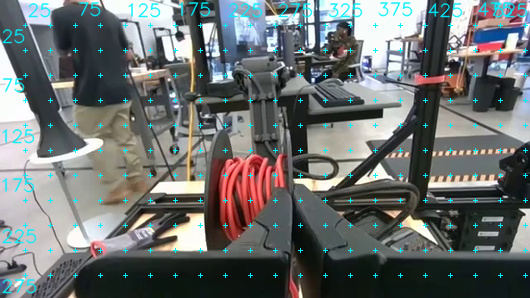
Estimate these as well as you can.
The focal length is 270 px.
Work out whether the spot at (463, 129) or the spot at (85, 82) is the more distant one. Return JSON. {"value": "spot at (463, 129)"}
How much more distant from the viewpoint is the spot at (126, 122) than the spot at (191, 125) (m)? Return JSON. {"value_m": 1.12}
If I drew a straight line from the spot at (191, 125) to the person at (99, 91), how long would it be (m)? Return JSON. {"value_m": 1.32}
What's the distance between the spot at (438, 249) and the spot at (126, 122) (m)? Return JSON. {"value_m": 2.39}
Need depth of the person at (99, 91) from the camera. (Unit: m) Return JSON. {"value_m": 2.03}
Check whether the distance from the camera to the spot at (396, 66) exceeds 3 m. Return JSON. {"value": true}
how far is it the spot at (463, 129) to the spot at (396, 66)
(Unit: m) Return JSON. {"value_m": 2.79}
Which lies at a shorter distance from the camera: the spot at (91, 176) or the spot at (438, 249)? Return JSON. {"value": "spot at (438, 249)"}
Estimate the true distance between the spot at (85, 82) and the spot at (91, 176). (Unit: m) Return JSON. {"value_m": 1.52}
